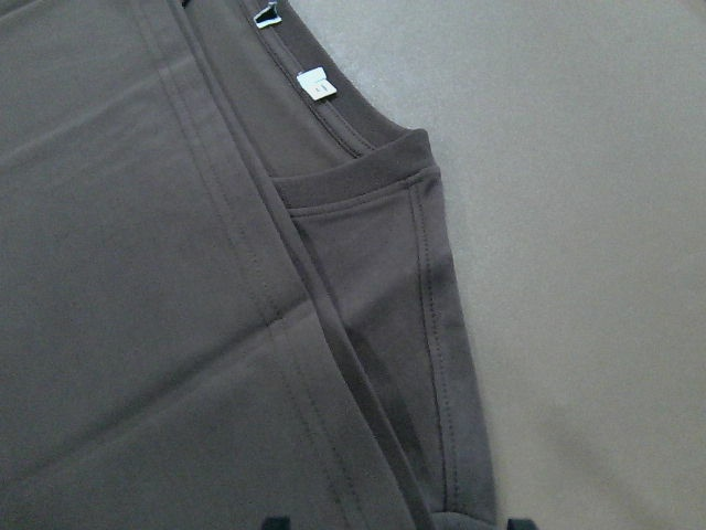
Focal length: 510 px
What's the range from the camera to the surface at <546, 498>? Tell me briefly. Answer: The range from the camera to the surface at <546, 498> is 167 mm.
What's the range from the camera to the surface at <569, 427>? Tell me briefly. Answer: The range from the camera to the surface at <569, 427> is 175 mm.
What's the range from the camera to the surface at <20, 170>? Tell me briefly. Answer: The range from the camera to the surface at <20, 170> is 251 mm.
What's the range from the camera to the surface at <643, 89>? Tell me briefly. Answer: The range from the camera to the surface at <643, 89> is 222 mm.
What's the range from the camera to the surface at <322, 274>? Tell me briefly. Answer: The range from the camera to the surface at <322, 274> is 207 mm.
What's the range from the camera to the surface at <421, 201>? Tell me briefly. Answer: The range from the camera to the surface at <421, 201> is 213 mm.
